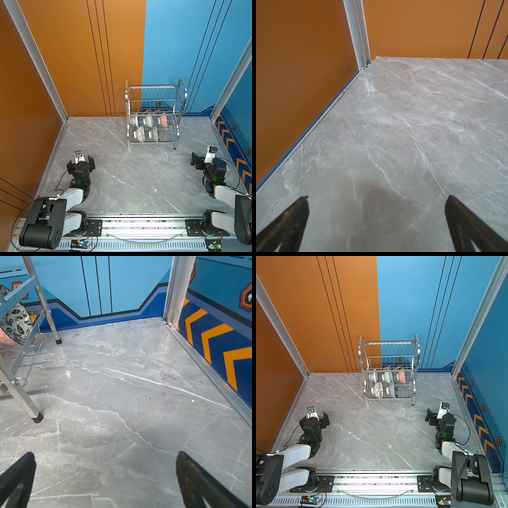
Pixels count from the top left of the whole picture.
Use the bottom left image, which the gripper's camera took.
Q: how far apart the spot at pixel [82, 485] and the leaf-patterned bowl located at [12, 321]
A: I get 35.3 centimeters.
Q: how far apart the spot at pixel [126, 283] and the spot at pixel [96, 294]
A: I get 9.4 centimeters.
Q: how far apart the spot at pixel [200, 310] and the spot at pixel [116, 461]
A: I get 40.0 centimeters.
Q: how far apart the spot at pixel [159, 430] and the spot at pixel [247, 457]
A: I get 10.5 centimeters.
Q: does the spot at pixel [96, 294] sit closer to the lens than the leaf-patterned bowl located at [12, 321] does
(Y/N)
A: N.
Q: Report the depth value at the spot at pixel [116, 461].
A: Around 18.8 centimeters.
